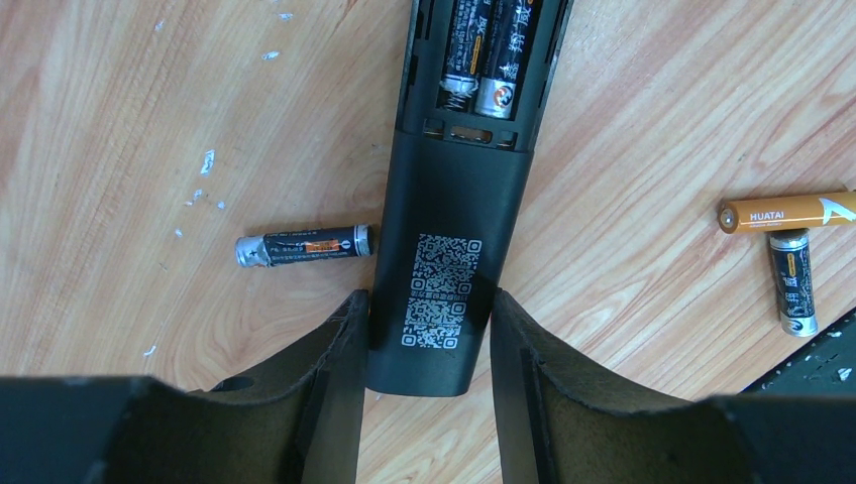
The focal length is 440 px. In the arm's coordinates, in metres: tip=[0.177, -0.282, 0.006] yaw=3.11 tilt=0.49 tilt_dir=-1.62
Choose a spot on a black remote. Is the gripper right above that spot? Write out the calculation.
Black remote: at (449, 193)
Spot straight below the gripper: (431, 297)
Gap right in the image ~ 0.005 m
Gap up in the image ~ 0.040 m
Image right, in the arm's axes = (cos(yaw), sin(yaw)) = (cos(3.11), sin(3.11)) = (-1.000, 0.032)
Image up, in the arm's axes = (-sin(yaw), cos(yaw)) = (-0.032, -1.000)
Move = gap right * image right + gap up * image up = 0.005 * (-1.000, 0.032) + 0.040 * (-0.032, -1.000) = (-0.006, -0.040) m
New position = tip + move = (0.177, -0.282) + (-0.006, -0.040) = (0.171, -0.322) m
Length of the move = sqrt((-0.006)**2 + (-0.040)**2) = 0.040 m
Lined up (within 0.02 m)? 0.040 >= 0.02, so no
